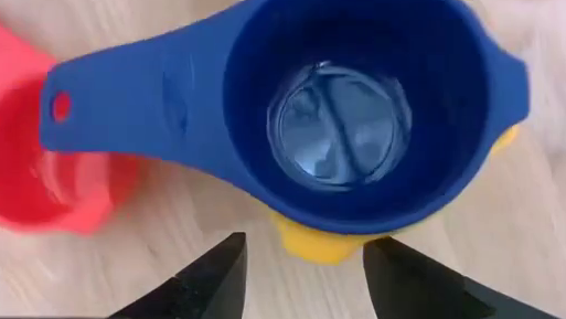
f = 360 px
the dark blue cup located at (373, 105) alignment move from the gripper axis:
2 centimetres to the right / 4 centimetres up.
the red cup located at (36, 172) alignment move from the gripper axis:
10 centimetres to the left / 1 centimetre up.
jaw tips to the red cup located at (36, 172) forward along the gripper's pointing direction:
4 centimetres.
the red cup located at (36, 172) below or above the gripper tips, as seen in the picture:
Above.
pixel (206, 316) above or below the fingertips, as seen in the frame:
Below.
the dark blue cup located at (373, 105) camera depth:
12 centimetres.
